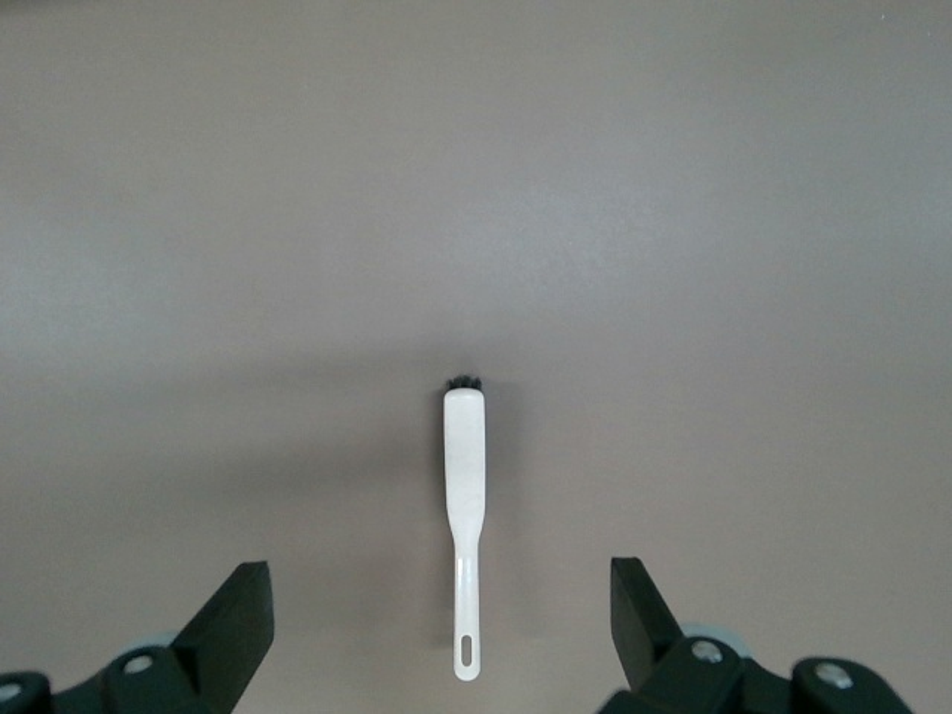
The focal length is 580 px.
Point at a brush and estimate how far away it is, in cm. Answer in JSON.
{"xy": [464, 405], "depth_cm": 54.9}
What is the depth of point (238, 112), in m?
0.558
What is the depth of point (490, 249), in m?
0.577
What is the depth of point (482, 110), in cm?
55.9
